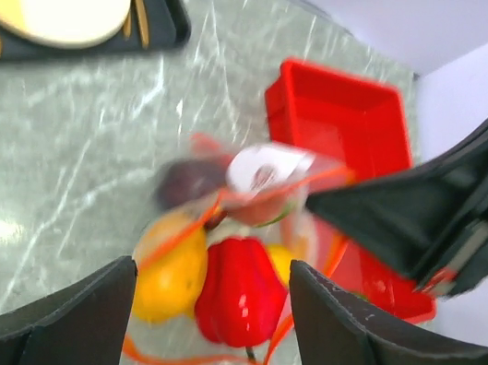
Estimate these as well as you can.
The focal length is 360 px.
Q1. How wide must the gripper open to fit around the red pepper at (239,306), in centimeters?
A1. Around 5.9 cm, I'd say.

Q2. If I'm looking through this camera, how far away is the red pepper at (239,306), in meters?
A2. I'd say 0.242 m.

